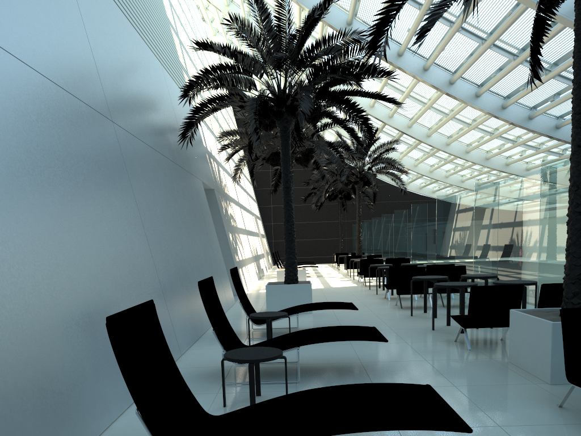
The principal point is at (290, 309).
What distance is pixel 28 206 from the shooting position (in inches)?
152

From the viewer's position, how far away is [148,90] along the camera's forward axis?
30.4 ft

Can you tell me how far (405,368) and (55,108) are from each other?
15.3ft

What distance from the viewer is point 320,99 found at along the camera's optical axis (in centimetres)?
1052

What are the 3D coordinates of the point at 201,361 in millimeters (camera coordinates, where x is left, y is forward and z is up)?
(1191, 6592, -690)

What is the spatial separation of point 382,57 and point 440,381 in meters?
14.1

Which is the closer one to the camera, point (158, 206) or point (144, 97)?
point (158, 206)

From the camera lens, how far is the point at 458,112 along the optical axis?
18.2 metres

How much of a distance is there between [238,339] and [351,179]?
19.0m

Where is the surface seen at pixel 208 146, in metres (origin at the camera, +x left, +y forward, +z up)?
(2.64, 15.92, 5.25)

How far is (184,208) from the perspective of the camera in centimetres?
973

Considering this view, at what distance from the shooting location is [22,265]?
11.8 ft

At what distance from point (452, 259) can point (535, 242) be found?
178 inches

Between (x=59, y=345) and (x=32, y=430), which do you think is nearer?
(x=32, y=430)

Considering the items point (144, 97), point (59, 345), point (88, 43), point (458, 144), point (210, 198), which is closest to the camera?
point (59, 345)

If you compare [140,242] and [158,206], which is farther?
[158,206]

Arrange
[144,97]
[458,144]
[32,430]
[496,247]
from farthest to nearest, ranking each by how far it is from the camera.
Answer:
[458,144] > [496,247] > [144,97] > [32,430]

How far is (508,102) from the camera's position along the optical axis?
1576 centimetres

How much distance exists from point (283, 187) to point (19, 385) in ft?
28.1

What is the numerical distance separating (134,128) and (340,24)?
11286mm

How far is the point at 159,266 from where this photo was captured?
7.04 meters

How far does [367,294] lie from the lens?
14.2 m

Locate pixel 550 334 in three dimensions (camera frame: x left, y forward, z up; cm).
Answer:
(-263, 500, -24)
